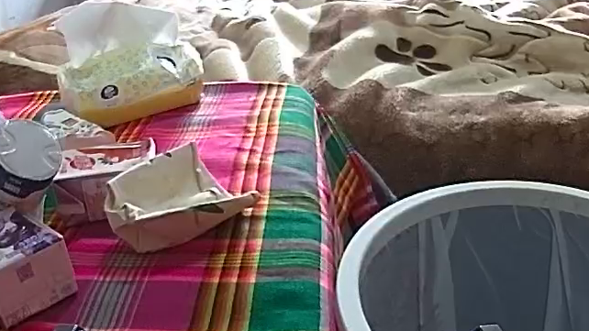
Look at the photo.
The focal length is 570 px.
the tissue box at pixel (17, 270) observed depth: 27.4 cm
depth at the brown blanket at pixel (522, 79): 81.4 cm
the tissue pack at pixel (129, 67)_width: 13.7 cm
